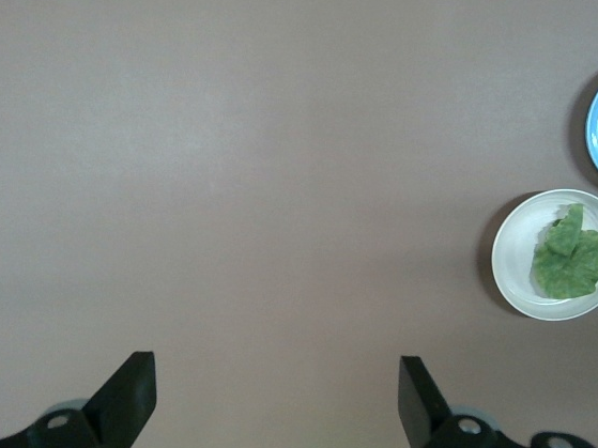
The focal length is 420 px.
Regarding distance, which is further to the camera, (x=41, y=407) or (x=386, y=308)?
(x=41, y=407)

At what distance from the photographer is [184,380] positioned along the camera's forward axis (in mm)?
668

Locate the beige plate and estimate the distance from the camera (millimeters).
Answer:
(515, 247), 613 millimeters

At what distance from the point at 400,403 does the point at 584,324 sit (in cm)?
64.4

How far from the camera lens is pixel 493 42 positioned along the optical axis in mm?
580

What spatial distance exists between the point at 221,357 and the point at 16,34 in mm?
568

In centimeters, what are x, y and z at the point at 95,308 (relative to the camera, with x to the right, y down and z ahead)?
(-32.0, 13.3, 65.5)

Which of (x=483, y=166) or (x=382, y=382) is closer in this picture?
(x=483, y=166)

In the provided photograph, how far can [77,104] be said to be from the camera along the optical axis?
60.8 cm

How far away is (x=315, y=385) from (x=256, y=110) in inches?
17.18

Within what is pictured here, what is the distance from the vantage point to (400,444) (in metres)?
0.674

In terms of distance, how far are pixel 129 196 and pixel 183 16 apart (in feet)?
0.894

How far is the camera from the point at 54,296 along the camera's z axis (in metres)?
0.653

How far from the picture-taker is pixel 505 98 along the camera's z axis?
59.1cm

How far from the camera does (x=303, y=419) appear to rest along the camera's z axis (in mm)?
672

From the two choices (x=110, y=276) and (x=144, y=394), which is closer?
(x=144, y=394)

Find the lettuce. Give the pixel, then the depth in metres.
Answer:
[568, 262], 0.607 metres

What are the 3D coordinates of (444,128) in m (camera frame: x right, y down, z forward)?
(0.212, -0.139, 0.599)

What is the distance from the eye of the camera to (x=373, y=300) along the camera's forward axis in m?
0.640
